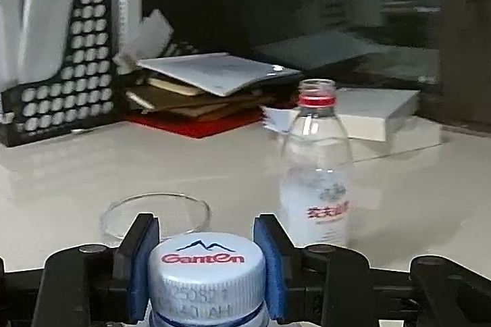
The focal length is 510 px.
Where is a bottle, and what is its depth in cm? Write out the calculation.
Pixel: (315, 155)
Edge pixels: (282, 162), (351, 164)
Apparent span = sqrt((351 - 282)^2 + (164 - 162)^2) = 69 px
Real span ≈ 5.8 cm
Depth = focal length * real span / apparent span = 510 * 5.8 / 69 = 42.9 cm
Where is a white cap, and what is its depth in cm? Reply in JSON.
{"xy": [207, 280], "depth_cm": 10.4}
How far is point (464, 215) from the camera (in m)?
0.52
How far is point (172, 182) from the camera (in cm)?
70.1
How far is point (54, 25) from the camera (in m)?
0.91
